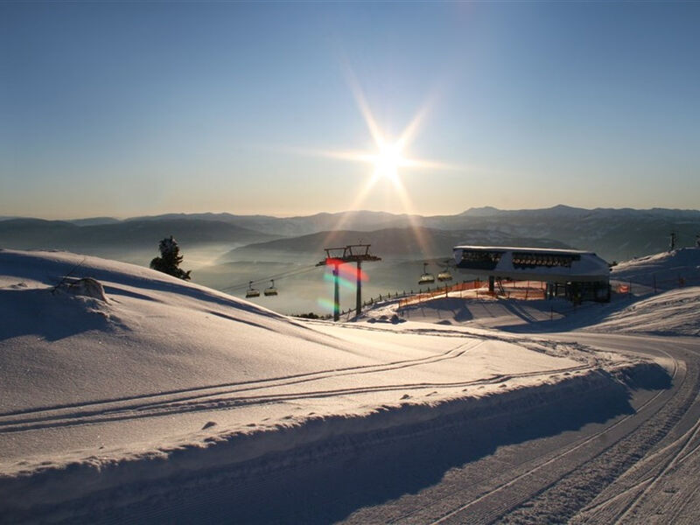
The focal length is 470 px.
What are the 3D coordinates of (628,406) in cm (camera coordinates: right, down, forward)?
(625, 323, 1045)

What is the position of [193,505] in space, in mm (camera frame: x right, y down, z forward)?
(-1836, 2855, 5477)

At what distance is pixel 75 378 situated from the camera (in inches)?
333

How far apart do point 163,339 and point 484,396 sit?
24.1 ft

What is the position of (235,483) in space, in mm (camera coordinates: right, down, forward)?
(-1458, 2822, 5949)

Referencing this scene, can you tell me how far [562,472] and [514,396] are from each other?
113 inches

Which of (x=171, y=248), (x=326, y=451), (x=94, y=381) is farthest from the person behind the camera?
(x=171, y=248)

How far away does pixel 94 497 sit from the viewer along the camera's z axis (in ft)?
17.4

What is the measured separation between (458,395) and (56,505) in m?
6.79

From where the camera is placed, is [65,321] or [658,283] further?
[658,283]

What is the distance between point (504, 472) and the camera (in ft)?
22.4

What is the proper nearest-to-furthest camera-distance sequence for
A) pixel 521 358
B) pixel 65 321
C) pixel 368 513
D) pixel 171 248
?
pixel 368 513, pixel 65 321, pixel 521 358, pixel 171 248

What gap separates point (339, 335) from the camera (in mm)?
17672

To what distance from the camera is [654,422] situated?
9508mm

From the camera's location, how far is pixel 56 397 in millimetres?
7742

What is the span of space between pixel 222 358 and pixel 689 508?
8.84 meters

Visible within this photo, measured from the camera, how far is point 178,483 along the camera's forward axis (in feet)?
18.8

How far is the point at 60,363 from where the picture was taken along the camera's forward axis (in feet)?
28.8

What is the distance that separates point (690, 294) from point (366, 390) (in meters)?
31.4

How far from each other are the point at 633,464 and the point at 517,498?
2.57 meters

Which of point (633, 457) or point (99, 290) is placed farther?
point (99, 290)

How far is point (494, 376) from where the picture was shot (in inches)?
506
